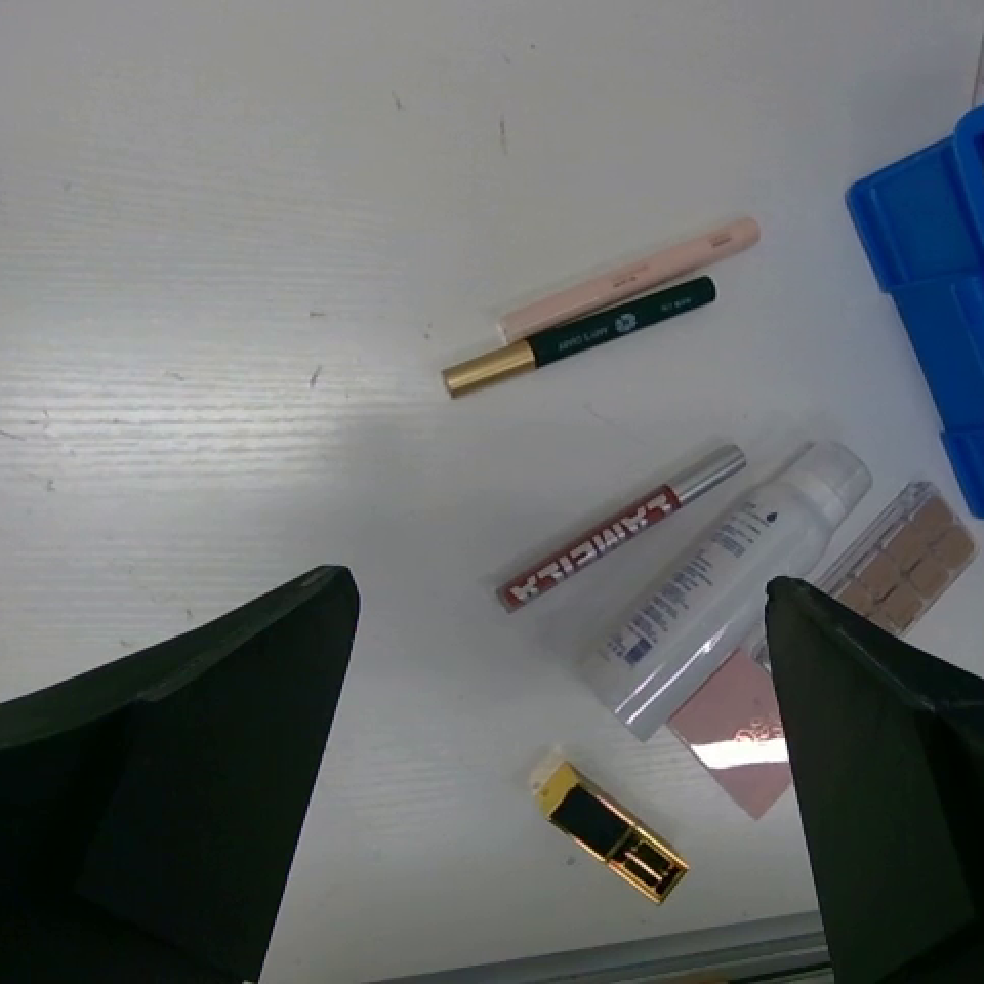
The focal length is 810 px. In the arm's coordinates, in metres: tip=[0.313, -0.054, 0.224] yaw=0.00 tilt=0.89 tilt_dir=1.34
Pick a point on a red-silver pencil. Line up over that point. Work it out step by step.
Red-silver pencil: pixel (609, 538)
Going straight down, the gripper lands at: (439, 526)
Gap right in the image ≈ 0.075 m
Gap up in the image ≈ -0.005 m
Image right, in the arm's axes = (cos(yaw), sin(yaw)) = (cos(0.00), sin(0.00)) = (1.000, 0.000)
Image up, in the arm's axes = (-sin(yaw), cos(yaw)) = (0.000, 1.000)
Move = gap right * image right + gap up * image up = 0.075 * (1.000, 0.000) + (-0.005) * (0.000, 1.000) = (0.075, -0.005) m
Goal = tip + move = (0.313, -0.054) + (0.075, -0.005) = (0.388, -0.059) m
Distance to move = sqrt(0.075^2 + (-0.005)^2) = 0.075 m
Lined up to begin with (within 0.02 m)? 0.075 >= 0.02, so no
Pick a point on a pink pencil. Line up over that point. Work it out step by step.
Pink pencil: pixel (630, 277)
Going straight down, the gripper lands at: (439, 526)
Gap right in the image ≈ 0.082 m
Gap up in the image ≈ 0.111 m
Image right, in the arm's axes = (cos(yaw), sin(yaw)) = (cos(0.00), sin(0.00)) = (1.000, 0.000)
Image up, in the arm's axes = (-sin(yaw), cos(yaw)) = (0.000, 1.000)
Move = gap right * image right + gap up * image up = 0.082 * (1.000, 0.000) + 0.111 * (0.000, 1.000) = (0.082, 0.111) m
Goal = tip + move = (0.313, -0.054) + (0.082, 0.111) = (0.395, 0.057) m
Distance to move = sqrt(0.082^2 + 0.111^2) = 0.138 m
Lined up to begin with (within 0.02 m)? 0.138 >= 0.02, so no
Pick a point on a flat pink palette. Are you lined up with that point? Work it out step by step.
Flat pink palette: pixel (741, 722)
Going straight down, the gripper lands at: (439, 526)
Gap right in the image ≈ 0.145 m
Gap up in the image ≈ -0.096 m
Image right, in the arm's axes = (cos(yaw), sin(yaw)) = (cos(0.00), sin(0.00)) = (1.000, 0.000)
Image up, in the arm's axes = (-sin(yaw), cos(yaw)) = (0.000, 1.000)
Move = gap right * image right + gap up * image up = 0.145 * (1.000, 0.000) + (-0.096) * (0.000, 1.000) = (0.145, -0.096) m
Goal = tip + move = (0.313, -0.054) + (0.145, -0.096) = (0.458, -0.150) m
Distance to move = sqrt(0.145^2 + (-0.096)^2) = 0.174 m
Lined up (within 0.02 m)? 0.174 >= 0.02, so no
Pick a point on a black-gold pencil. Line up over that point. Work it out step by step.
Black-gold pencil: pixel (585, 335)
Going straight down, the gripper lands at: (439, 526)
Gap right in the image ≈ 0.061 m
Gap up in the image ≈ 0.084 m
Image right, in the arm's axes = (cos(yaw), sin(yaw)) = (cos(0.00), sin(0.00)) = (1.000, 0.000)
Image up, in the arm's axes = (-sin(yaw), cos(yaw)) = (0.000, 1.000)
Move = gap right * image right + gap up * image up = 0.061 * (1.000, 0.000) + 0.084 * (0.000, 1.000) = (0.061, 0.084) m
Goal = tip + move = (0.313, -0.054) + (0.061, 0.084) = (0.374, 0.030) m
Distance to move = sqrt(0.061^2 + 0.084^2) = 0.104 m
Lined up to begin with (within 0.02 m)? 0.104 >= 0.02, so no
